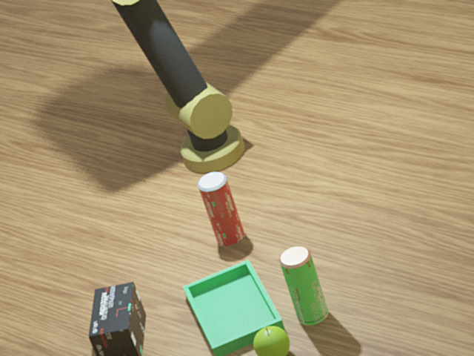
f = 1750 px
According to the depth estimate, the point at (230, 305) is 3.00 m from the camera.
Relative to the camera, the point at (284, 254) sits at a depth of 2.86 m.
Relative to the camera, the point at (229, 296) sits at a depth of 3.02 m.
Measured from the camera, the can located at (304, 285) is 2.85 m away.
